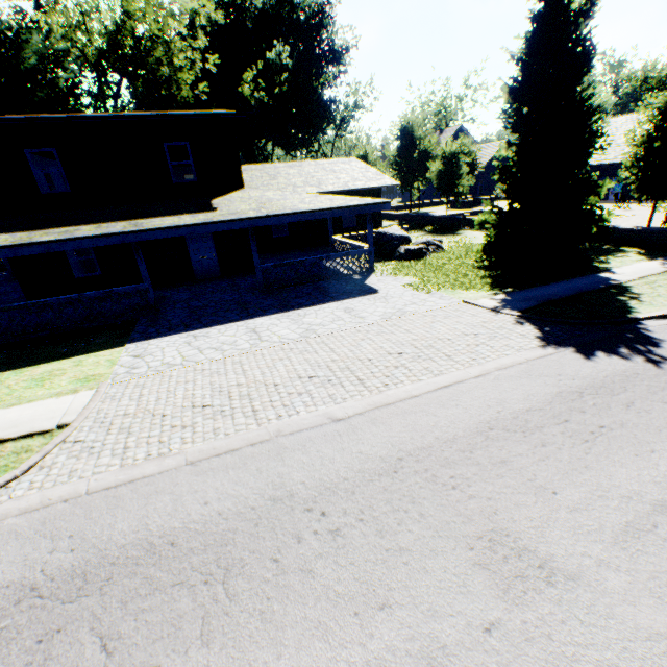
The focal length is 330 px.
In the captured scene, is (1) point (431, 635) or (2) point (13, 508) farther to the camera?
(2) point (13, 508)

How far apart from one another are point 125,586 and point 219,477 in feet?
4.89

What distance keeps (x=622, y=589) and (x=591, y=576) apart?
234 millimetres

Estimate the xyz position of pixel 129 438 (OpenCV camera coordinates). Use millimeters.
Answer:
(-3494, 1796, 5719)

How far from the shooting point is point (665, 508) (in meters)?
3.77

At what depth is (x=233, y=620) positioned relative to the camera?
3.13 meters

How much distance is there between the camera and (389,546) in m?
3.65

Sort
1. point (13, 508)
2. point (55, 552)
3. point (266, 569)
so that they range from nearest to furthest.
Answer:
point (266, 569)
point (55, 552)
point (13, 508)

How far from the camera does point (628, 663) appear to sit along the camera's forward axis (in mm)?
2643

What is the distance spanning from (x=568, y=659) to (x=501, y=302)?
28.2ft

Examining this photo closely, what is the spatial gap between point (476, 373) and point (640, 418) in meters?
2.45

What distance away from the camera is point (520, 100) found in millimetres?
13141

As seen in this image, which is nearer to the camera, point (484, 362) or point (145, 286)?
point (484, 362)

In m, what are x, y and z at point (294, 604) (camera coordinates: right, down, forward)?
(-0.38, 2.61, 3.21)

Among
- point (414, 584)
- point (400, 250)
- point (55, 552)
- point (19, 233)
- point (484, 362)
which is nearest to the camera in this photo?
point (414, 584)

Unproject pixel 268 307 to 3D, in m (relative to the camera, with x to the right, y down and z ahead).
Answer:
(-2.29, -0.90, 11.72)

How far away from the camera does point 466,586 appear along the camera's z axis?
323 cm

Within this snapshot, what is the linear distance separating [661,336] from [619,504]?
221 inches

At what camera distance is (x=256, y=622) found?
310cm

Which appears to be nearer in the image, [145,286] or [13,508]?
[13,508]

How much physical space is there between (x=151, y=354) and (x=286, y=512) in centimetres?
663

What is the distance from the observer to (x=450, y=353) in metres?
7.43

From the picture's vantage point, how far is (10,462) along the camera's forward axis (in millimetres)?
5332
